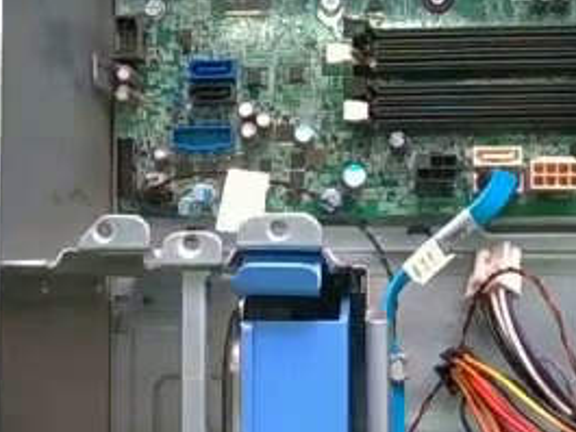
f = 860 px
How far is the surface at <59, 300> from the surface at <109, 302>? Approx. 5.9 centimeters
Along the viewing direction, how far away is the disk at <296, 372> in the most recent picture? Approx. 17.5 centimeters
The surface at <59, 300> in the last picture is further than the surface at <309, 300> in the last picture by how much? Approx. 9.8 centimeters
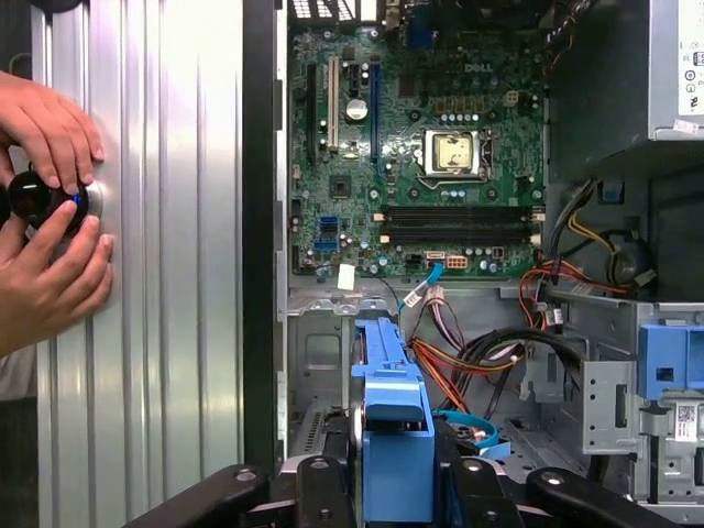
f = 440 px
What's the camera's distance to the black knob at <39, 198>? Approx. 39.7 centimeters
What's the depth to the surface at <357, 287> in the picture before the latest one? Approx. 18.3 centimeters
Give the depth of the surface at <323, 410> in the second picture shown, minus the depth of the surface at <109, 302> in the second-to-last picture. 9.2 centimeters
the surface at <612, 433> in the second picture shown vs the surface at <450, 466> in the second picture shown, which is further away The surface at <612, 433> in the second picture shown
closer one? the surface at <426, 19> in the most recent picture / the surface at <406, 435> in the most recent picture The surface at <406, 435> in the most recent picture
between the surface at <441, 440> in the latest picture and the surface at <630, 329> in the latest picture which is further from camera The surface at <630, 329> in the latest picture
